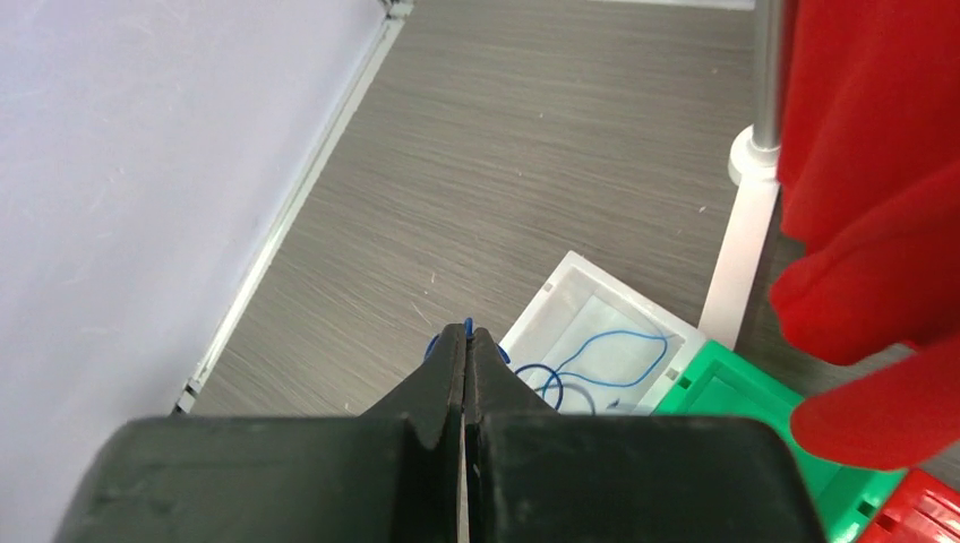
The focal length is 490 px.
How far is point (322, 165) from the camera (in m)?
0.662
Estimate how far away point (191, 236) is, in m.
0.644
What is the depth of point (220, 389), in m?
0.613
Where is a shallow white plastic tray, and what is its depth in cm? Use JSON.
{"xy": [584, 304], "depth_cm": 44.8}
